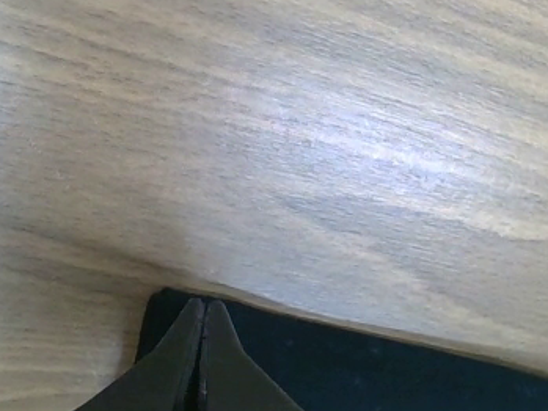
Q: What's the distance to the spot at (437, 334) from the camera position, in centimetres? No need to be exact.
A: 19 centimetres from the camera.
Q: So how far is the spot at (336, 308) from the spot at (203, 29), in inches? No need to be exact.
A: Around 3 inches, point to point.
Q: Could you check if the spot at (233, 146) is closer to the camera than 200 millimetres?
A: yes
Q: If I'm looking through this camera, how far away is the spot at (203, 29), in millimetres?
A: Somewhere near 145 millimetres.
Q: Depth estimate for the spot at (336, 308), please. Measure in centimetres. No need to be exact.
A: Looks like 17 centimetres.
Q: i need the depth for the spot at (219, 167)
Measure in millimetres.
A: Estimated at 154 millimetres.
